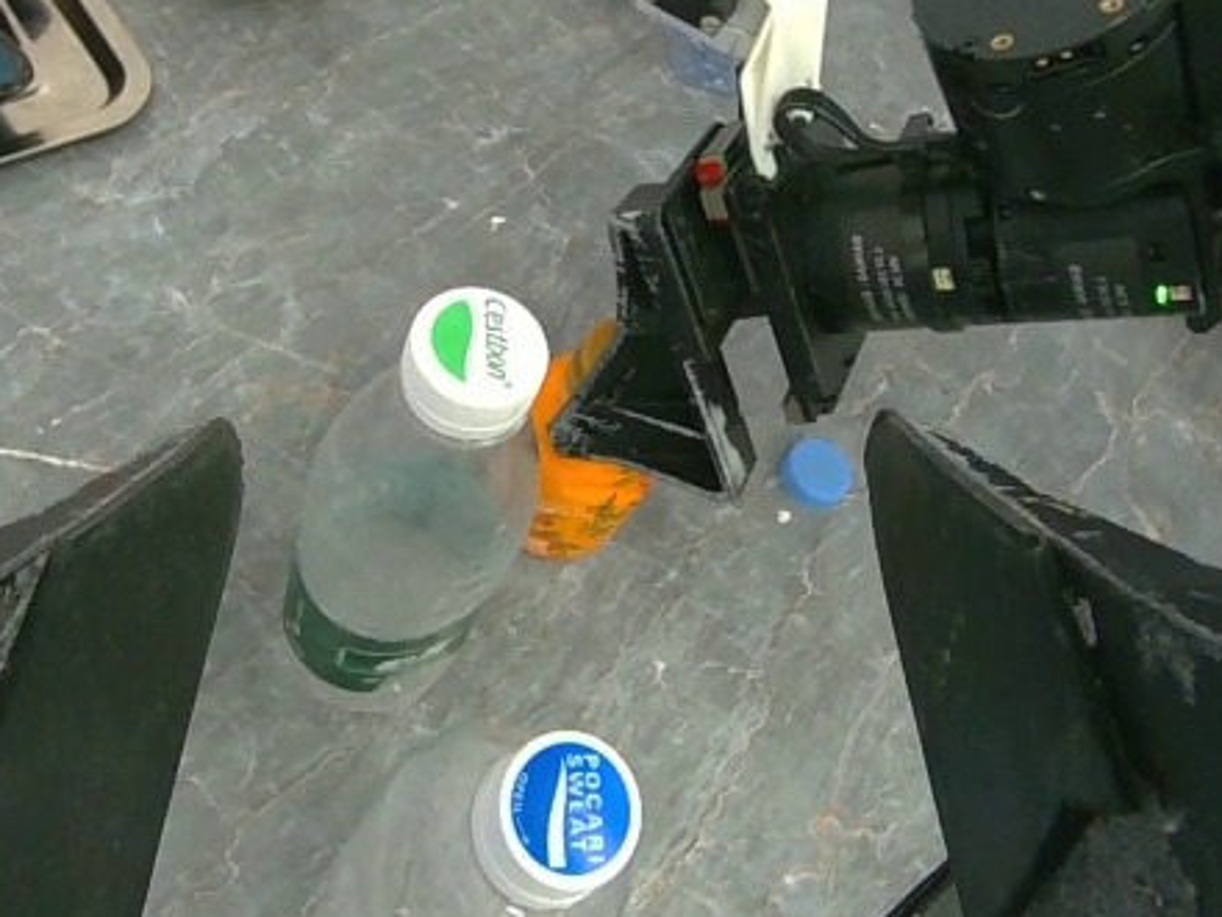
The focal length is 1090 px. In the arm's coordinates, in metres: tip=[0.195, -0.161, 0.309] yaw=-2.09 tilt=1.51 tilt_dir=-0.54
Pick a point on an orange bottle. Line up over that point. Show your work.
Orange bottle: at (579, 473)
Going straight down, the gripper lands at: (352, 838)
Error right in the picture ≈ 0.065 m
Error up in the picture ≈ 0.116 m
Picture right, in the arm's axes = (cos(yaw), sin(yaw)) = (cos(-2.09), sin(-2.09)) = (-0.496, -0.868)
Picture up, in the arm's axes = (-sin(yaw), cos(yaw)) = (0.868, -0.496)
Move = error right * picture right + error up * picture up = 0.065 * (-0.496, -0.868) + 0.116 * (0.868, -0.496) = (0.068, -0.114) m
New position = tip + move = (0.195, -0.161) + (0.068, -0.114) = (0.263, -0.275) m
Length of the move = sqrt(0.068^2 + (-0.114)^2) = 0.133 m
Already lined up (within 0.02 m)? 0.133 >= 0.02, so no
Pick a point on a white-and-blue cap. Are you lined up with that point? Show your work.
White-and-blue cap: at (567, 812)
Going straight down, the gripper lands at: (352, 838)
Error right in the picture ≈ 0.025 m
Error up in the picture ≈ -0.028 m (measured in the arm's xy plane; from this camera angle, the point appears above the landing spot)
Picture right, in the arm's axes = (cos(yaw), sin(yaw)) = (cos(-2.09), sin(-2.09)) = (-0.496, -0.868)
Picture up, in the arm's axes = (-sin(yaw), cos(yaw)) = (0.868, -0.496)
Move = error right * picture right + error up * picture up = 0.025 * (-0.496, -0.868) + (-0.028) * (0.868, -0.496) = (-0.037, -0.008) m
New position = tip + move = (0.195, -0.161) + (-0.037, -0.008) = (0.158, -0.169) m
Length of the move = sqrt((-0.037)^2 + (-0.008)^2) = 0.038 m
Lined up (within 0.02 m)? 0.038 >= 0.02, so no
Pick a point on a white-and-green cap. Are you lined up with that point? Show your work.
White-and-green cap: at (476, 362)
Going straight down, the gripper lands at: (352, 838)
Error right in the picture ≈ 0.000 m
Error up in the picture ≈ 0.059 m
Picture right, in the arm's axes = (cos(yaw), sin(yaw)) = (cos(-2.09), sin(-2.09)) = (-0.496, -0.868)
Picture up, in the arm's axes = (-sin(yaw), cos(yaw)) = (0.868, -0.496)
Move = error right * picture right + error up * picture up = 0.000 * (-0.496, -0.868) + 0.059 * (0.868, -0.496) = (0.051, -0.029) m
New position = tip + move = (0.195, -0.161) + (0.051, -0.029) = (0.246, -0.190) m
Length of the move = sqrt(0.051^2 + (-0.029)^2) = 0.059 m
Lined up (within 0.02 m)? 0.059 >= 0.02, so no
